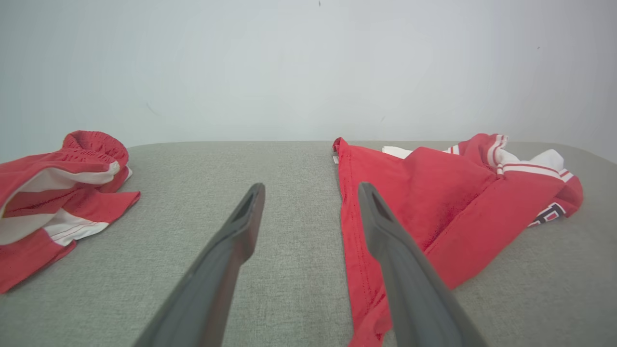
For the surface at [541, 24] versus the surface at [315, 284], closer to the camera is the surface at [315, 284].
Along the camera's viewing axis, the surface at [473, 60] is 55.7 centimetres out.
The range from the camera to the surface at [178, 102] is 54.9 centimetres.
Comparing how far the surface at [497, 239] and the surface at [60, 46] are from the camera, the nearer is the surface at [497, 239].
